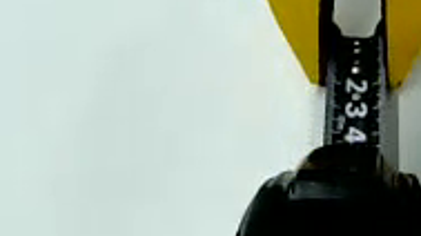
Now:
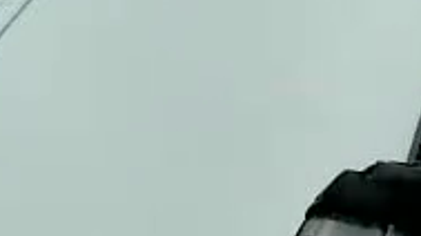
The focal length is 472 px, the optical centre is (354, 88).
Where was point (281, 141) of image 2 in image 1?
[177, 133]
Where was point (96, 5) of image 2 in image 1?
out of view
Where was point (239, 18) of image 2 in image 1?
[104, 3]
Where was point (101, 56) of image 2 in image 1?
out of view
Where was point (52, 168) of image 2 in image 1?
out of view
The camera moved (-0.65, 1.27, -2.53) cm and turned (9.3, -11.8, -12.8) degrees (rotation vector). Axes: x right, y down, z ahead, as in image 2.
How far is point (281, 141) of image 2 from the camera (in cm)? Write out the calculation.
Match in image 1: (177, 133)
Lens distortion: too large to triangulate
Depth by eye ≈ 22.4 cm
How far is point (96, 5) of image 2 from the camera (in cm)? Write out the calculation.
Match in image 1: out of view, so can't triangulate
Depth by eye ≈ 32.8 cm
